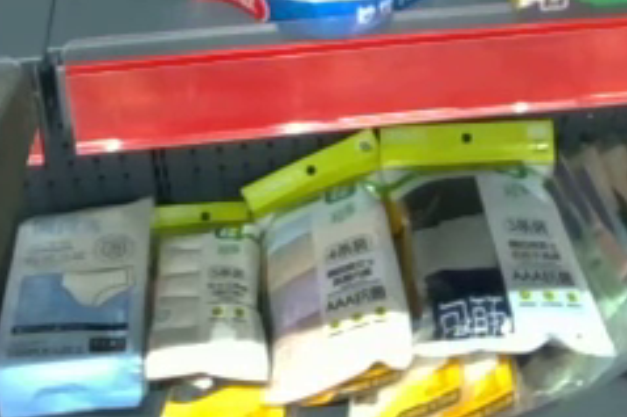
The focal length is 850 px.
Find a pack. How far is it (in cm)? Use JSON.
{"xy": [316, 208], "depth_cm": 84.9}
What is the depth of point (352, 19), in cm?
38.8
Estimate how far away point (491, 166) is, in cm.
86.8
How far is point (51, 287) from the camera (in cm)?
78.6
